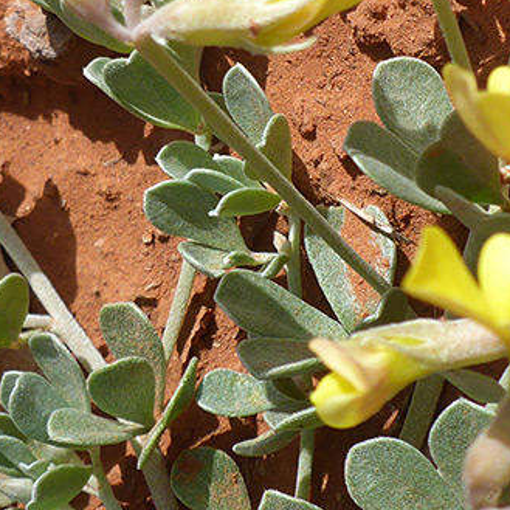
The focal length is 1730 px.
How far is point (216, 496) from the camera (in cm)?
12.6
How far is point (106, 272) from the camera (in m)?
0.143
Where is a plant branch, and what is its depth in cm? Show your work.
Pixel: (255, 158)
Edge pixels: (140, 41), (382, 292)
Size in pixels = √((382 - 140)² + (292 - 41)²) = 349 px
Real size ≈ 2.1 cm
Distance = focal length × real size / size in pixels = 1730 × 2.1 / 349 = 10.4 cm
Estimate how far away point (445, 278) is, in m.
0.083
